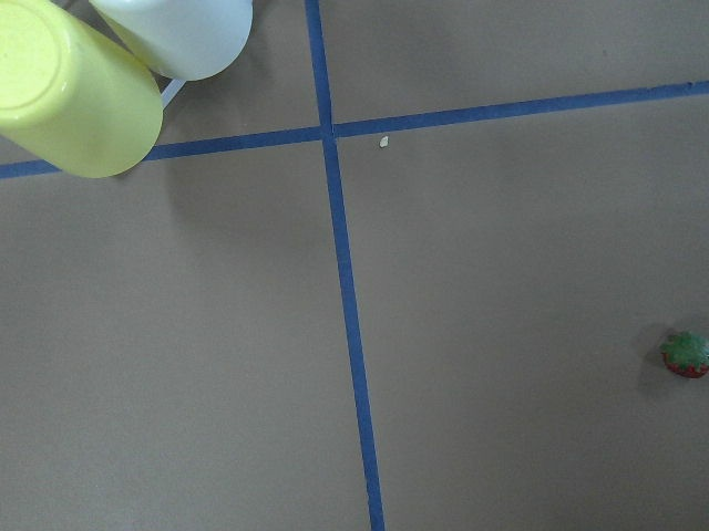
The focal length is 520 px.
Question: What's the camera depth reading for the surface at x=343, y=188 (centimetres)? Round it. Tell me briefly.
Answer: 37 centimetres, roughly.

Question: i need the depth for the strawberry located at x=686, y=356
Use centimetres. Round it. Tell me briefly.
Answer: Roughly 35 centimetres from the viewpoint.

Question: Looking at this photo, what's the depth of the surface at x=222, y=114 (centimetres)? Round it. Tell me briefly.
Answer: I'd say 36 centimetres.

